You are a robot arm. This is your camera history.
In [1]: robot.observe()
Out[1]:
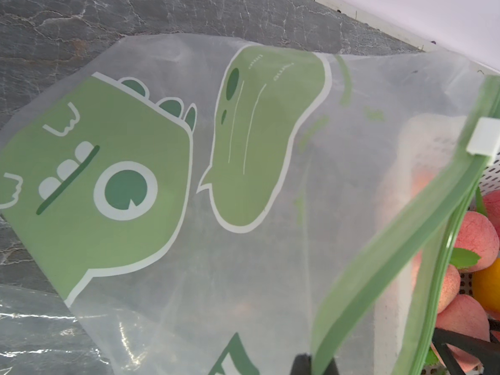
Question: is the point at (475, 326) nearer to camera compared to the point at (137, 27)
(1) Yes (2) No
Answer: (1) Yes

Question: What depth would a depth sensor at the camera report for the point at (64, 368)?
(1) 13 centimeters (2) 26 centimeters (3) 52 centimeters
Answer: (2) 26 centimeters

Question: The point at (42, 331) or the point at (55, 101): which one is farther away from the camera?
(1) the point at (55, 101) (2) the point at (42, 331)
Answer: (1) the point at (55, 101)

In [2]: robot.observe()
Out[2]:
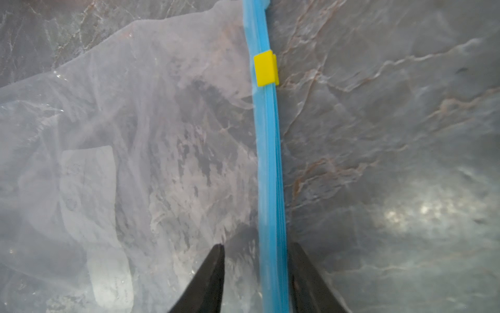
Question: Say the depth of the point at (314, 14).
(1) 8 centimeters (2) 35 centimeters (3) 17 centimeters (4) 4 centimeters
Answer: (1) 8 centimeters

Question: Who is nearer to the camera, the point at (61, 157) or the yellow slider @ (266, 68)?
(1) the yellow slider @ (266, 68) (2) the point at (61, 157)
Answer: (1) the yellow slider @ (266, 68)

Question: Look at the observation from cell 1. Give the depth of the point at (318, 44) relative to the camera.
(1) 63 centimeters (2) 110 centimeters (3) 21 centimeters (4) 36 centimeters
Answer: (4) 36 centimeters

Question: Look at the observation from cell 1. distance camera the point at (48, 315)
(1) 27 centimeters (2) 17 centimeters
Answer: (1) 27 centimeters

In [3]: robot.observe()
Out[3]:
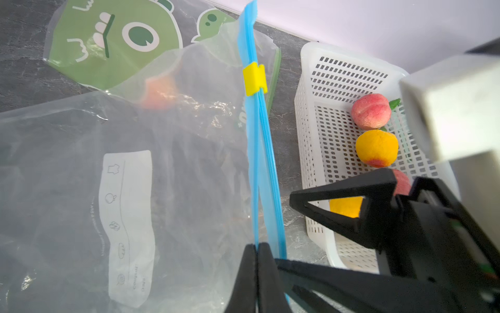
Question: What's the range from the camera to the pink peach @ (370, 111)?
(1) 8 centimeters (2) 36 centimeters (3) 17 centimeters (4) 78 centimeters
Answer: (2) 36 centimeters

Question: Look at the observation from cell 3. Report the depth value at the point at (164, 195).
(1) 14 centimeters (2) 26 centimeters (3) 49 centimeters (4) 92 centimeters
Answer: (2) 26 centimeters

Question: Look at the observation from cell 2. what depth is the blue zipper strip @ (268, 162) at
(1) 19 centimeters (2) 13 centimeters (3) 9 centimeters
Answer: (3) 9 centimeters

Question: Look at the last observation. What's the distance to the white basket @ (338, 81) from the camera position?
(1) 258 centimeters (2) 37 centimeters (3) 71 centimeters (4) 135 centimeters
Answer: (2) 37 centimeters

